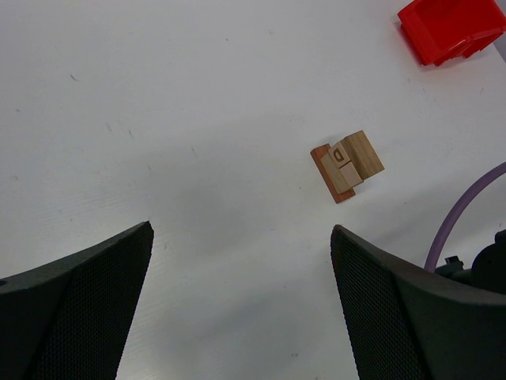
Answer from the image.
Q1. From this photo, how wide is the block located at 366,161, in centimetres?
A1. 3.1 centimetres

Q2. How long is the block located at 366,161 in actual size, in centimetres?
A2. 5.7 centimetres

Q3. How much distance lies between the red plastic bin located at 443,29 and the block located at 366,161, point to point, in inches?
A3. 19.0 inches

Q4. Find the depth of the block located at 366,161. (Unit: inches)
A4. 15.4 inches

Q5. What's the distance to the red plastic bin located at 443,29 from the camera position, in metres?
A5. 0.653 metres

